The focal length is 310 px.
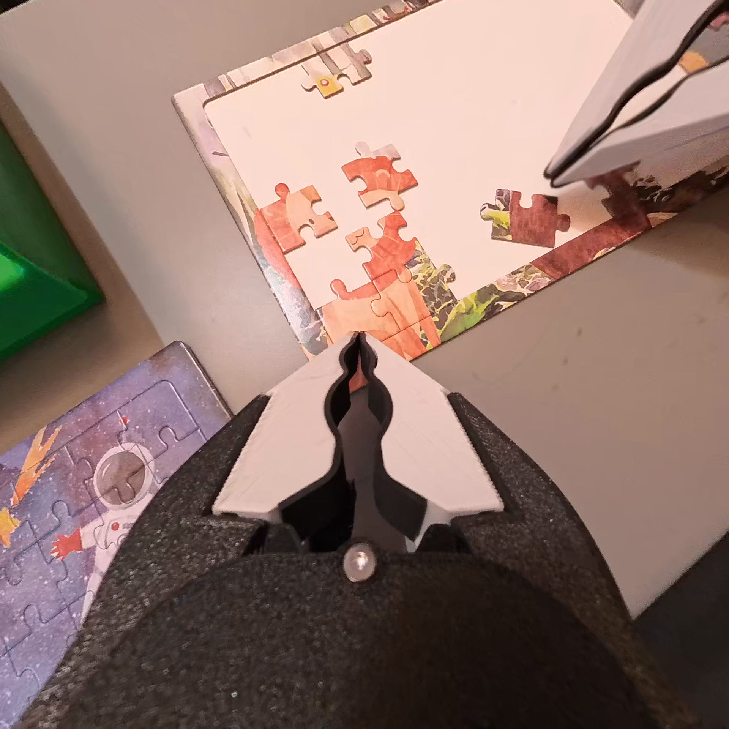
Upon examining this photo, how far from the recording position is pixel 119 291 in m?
0.165

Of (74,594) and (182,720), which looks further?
(74,594)

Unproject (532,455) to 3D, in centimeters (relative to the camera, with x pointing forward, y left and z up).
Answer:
(14.5, -8.0, -4.3)

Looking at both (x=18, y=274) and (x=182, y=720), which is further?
(x=18, y=274)

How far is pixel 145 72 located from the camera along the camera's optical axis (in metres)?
0.196

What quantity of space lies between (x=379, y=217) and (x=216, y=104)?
0.421 ft

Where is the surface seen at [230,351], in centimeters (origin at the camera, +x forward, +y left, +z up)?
(15.8, 6.9, 0.7)

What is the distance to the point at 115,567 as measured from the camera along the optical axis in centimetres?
5.5

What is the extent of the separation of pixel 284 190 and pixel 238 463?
162 mm

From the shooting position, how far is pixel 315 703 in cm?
3.8

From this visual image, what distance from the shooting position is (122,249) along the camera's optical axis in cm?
17.0

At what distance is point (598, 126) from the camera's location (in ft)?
0.441

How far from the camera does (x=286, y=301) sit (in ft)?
0.534

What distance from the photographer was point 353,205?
174 millimetres

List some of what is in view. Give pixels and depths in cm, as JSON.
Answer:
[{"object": "finished purple astronaut puzzle", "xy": [79, 493], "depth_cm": 14.0}, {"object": "green box", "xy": [35, 276], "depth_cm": 11.5}, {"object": "puzzle tray", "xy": [453, 118], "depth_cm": 18.5}, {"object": "grey table", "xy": [552, 394], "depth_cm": 15.1}]

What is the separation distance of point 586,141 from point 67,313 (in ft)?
0.871

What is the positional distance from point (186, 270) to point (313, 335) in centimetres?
8.0

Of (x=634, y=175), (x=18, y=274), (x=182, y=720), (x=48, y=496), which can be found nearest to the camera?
(x=182, y=720)
